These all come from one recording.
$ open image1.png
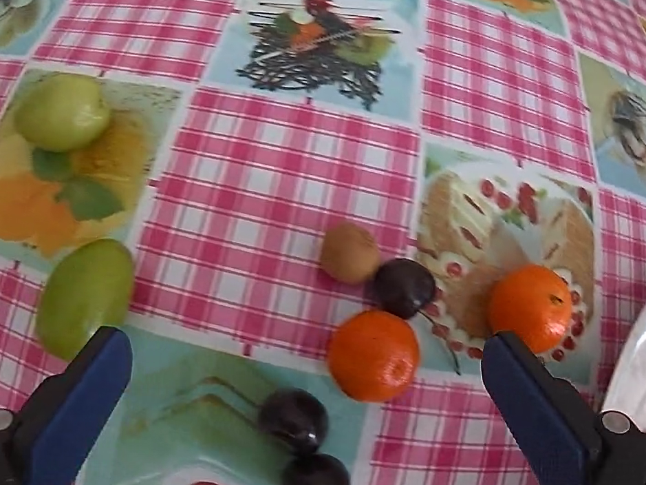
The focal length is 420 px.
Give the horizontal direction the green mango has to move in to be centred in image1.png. right
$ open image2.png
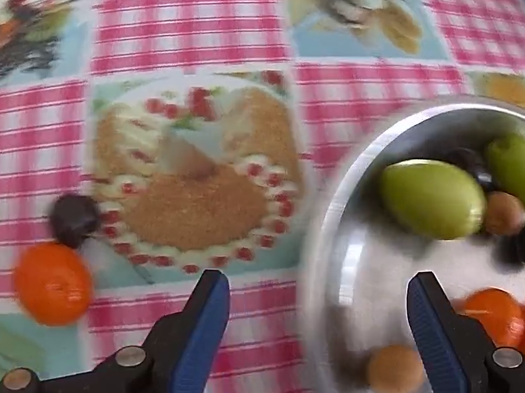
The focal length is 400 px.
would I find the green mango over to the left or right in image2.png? right
